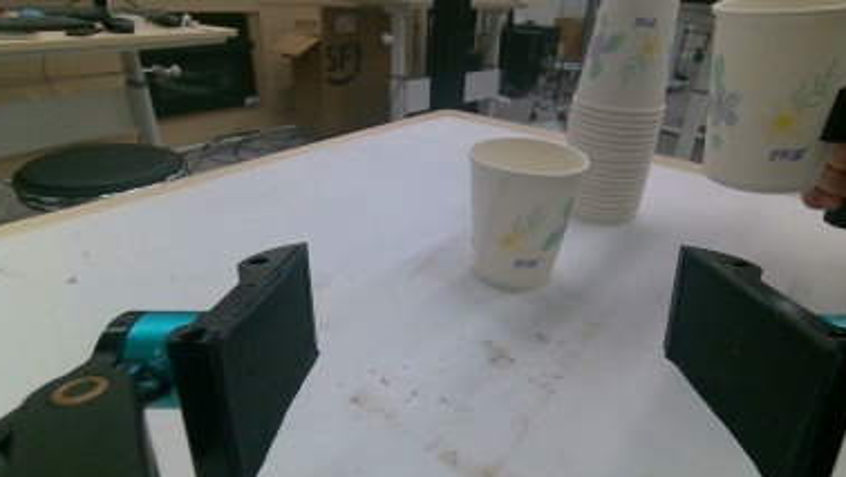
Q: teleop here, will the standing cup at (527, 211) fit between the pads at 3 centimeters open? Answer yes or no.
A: no
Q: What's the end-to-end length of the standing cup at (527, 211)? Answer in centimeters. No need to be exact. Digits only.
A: 10
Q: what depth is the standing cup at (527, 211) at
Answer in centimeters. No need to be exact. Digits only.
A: 28
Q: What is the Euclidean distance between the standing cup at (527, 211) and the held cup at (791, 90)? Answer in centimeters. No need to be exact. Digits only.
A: 13
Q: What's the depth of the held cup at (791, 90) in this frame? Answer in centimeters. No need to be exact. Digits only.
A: 20
